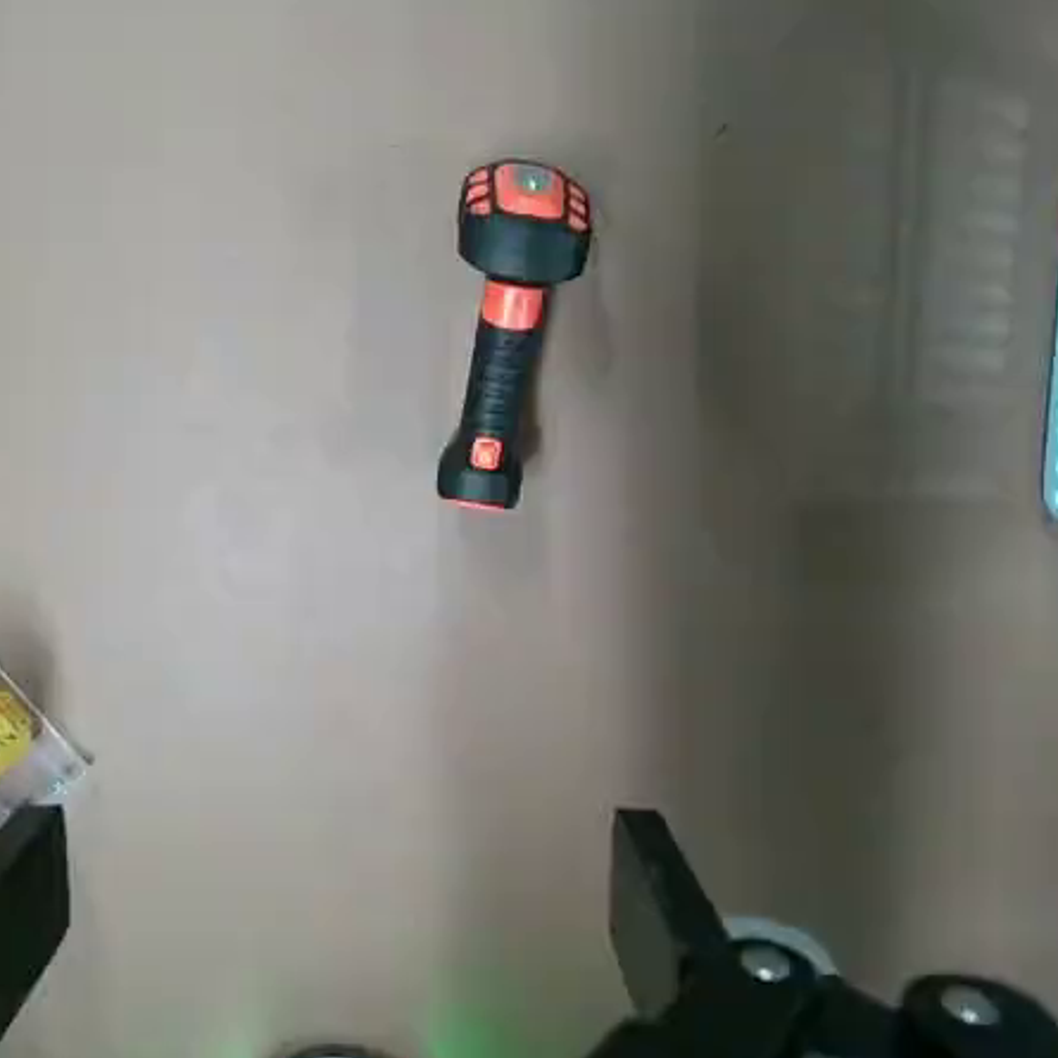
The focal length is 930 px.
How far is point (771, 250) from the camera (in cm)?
54.6
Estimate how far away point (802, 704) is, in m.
0.610
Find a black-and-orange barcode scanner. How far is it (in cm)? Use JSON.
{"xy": [502, 331], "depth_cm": 49.1}
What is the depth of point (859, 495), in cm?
57.7
